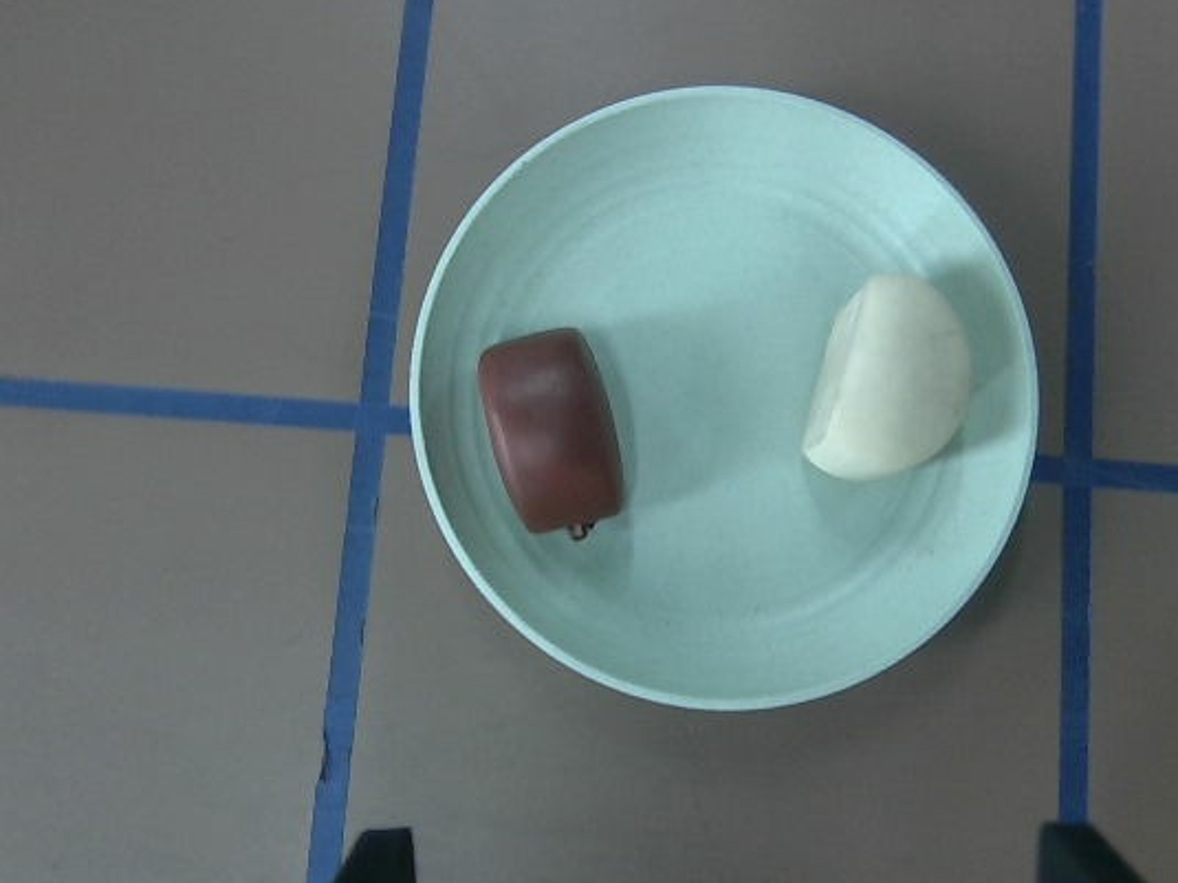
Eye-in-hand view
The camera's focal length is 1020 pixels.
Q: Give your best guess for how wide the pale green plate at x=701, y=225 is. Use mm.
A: Somewhere near 197 mm.
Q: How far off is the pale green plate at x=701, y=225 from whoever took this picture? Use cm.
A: 34.9 cm, roughly.
